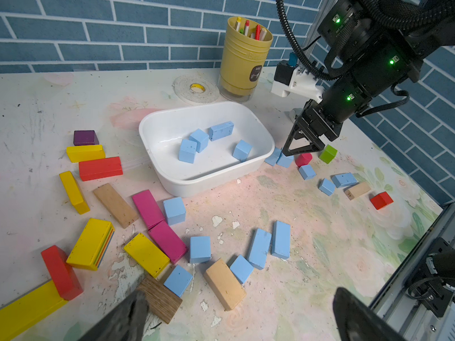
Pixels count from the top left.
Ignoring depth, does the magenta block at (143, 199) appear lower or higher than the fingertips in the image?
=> Higher
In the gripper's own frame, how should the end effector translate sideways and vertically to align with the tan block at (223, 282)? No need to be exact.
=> Left 2 centimetres and down 15 centimetres
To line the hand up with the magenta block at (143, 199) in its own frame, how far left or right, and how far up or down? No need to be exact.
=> Left 16 centimetres and down 8 centimetres
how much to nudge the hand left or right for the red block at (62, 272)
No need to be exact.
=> Left 21 centimetres
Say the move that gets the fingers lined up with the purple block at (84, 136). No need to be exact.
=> Left 26 centimetres and up 1 centimetre
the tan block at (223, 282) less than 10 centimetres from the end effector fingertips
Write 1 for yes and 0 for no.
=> 0
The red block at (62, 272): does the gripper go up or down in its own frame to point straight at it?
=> Down
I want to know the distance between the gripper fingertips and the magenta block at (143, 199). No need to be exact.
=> Approximately 27 centimetres
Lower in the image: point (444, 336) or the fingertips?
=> Point (444, 336)
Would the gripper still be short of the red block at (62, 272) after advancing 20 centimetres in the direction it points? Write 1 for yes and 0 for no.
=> 0
